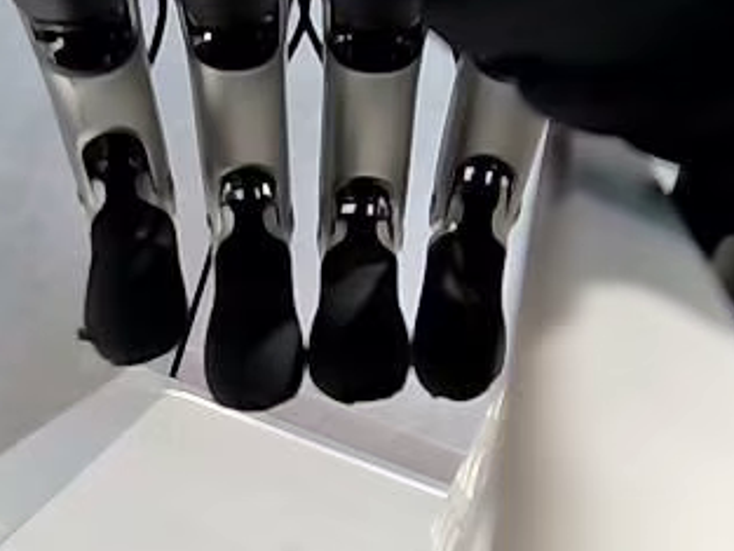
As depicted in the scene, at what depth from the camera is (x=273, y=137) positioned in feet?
0.428

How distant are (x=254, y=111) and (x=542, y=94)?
0.243ft

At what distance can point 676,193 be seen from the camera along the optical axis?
0.103m

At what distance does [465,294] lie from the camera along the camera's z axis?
0.130 meters

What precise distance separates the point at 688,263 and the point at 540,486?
38 millimetres

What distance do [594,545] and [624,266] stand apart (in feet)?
0.125

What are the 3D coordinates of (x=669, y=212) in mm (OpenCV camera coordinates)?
(41, -8, 103)

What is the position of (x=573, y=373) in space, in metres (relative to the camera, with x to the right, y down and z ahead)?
(0.022, 0.011, 0.078)

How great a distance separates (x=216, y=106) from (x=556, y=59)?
77mm

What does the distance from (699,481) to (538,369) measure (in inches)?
0.81

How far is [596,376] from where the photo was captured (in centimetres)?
7.7

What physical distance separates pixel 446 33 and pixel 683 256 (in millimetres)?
50

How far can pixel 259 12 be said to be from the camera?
106mm

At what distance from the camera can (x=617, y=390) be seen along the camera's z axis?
7.5cm

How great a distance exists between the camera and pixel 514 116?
0.125 metres

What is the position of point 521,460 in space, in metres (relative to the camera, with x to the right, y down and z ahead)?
(0.016, 0.019, 0.074)

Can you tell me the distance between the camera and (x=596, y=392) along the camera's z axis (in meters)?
0.075

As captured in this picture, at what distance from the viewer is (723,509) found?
0.064m
